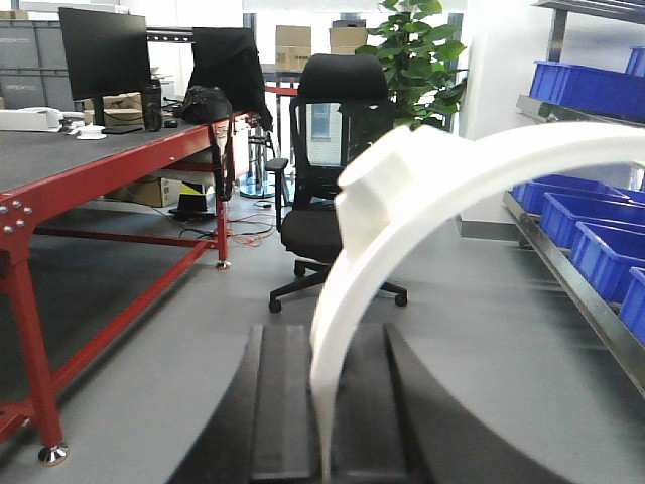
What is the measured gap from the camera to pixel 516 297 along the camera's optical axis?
2366mm

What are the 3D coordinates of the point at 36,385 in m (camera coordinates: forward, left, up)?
(1.355, 0.755, -0.430)

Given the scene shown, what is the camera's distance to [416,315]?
7.241 ft

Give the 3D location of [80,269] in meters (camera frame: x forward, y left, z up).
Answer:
(2.611, 1.235, -0.230)

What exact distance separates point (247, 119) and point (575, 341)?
193.8 cm

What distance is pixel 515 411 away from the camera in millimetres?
1638

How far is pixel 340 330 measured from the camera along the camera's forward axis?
0.273 feet

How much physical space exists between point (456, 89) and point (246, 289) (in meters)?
1.946

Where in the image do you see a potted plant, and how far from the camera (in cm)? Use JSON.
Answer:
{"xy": [423, 51], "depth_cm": 325.0}

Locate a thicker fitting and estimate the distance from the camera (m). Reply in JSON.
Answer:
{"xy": [388, 182], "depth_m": 0.088}

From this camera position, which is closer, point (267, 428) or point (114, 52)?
point (267, 428)

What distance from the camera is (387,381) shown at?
0.290ft

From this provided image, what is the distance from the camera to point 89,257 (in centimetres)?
276.4

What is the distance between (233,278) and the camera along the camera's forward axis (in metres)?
2.537

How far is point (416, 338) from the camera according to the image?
2.035 meters

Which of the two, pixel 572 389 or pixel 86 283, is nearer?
pixel 572 389

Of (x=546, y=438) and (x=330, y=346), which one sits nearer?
(x=330, y=346)

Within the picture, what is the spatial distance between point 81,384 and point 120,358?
17.0cm

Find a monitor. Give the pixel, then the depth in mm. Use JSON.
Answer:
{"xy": [104, 51], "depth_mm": 1985}

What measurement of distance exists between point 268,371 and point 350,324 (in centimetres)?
1.9
